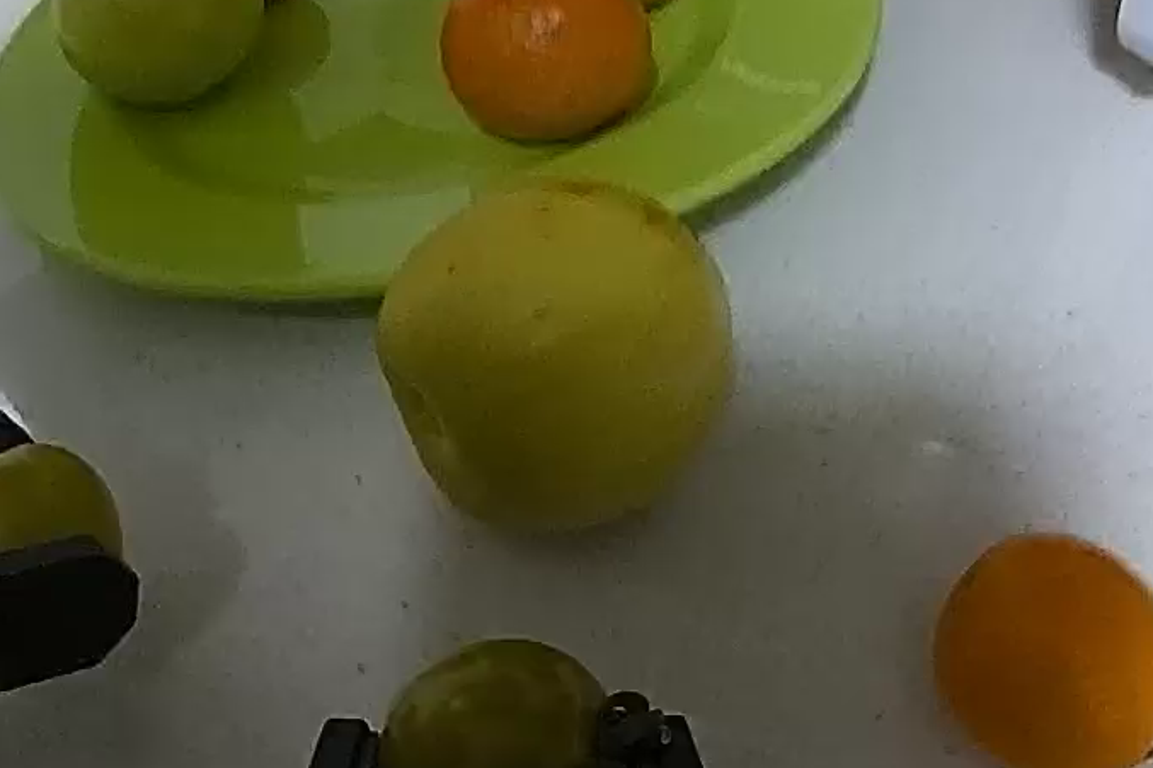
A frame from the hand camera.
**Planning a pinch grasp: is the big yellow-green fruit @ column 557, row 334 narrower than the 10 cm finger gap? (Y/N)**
Y

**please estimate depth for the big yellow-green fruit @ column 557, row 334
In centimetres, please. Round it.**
13 cm

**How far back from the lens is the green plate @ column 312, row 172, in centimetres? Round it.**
22 cm

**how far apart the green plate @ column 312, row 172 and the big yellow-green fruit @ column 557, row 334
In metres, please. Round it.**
0.11 m

